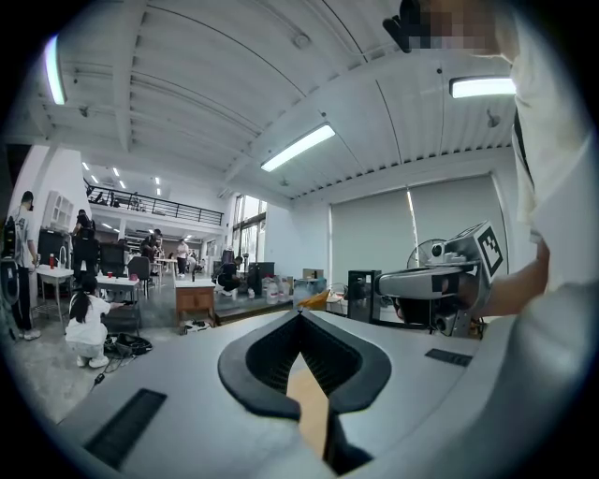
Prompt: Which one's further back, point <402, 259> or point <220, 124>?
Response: Point <402, 259>.

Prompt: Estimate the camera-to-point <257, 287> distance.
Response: 3.8 m.

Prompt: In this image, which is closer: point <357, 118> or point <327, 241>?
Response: Point <357, 118>.

